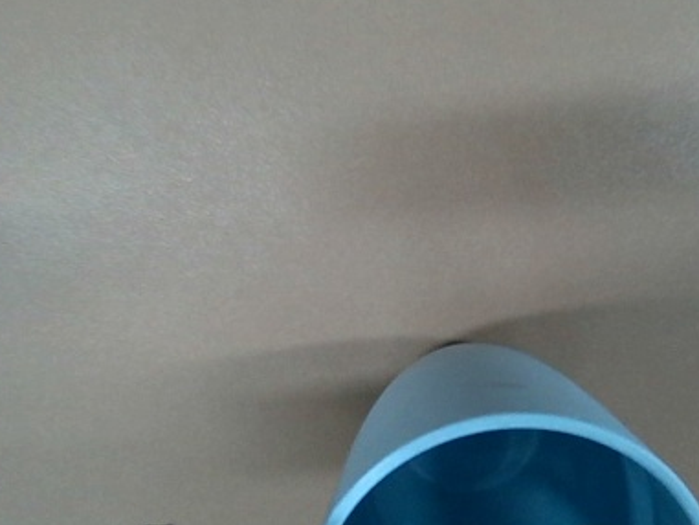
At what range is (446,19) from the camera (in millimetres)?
205

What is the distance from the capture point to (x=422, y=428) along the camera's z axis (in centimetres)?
13.0

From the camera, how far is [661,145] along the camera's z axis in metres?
0.205

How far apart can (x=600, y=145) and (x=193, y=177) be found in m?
0.120

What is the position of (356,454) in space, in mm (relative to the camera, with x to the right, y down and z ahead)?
(2, 41, 151)

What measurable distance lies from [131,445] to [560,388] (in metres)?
0.139

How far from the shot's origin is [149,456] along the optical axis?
0.227m

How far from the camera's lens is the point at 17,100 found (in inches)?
8.54

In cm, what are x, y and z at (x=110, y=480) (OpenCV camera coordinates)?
(-7.5, 6.9, 22.9)

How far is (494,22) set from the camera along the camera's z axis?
8.04 inches

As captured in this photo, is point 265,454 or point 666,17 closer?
point 666,17

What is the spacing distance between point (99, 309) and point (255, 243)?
0.171ft

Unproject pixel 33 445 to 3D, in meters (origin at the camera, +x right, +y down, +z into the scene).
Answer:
(-0.099, 0.058, 0.230)

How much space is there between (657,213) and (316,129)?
10.5cm

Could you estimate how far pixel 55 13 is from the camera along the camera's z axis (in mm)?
213

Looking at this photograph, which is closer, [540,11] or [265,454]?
[540,11]

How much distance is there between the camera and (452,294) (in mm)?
214

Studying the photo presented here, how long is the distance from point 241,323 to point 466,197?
78 mm

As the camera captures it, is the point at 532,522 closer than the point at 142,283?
Yes

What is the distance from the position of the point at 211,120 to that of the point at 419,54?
0.206ft

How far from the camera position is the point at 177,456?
227mm
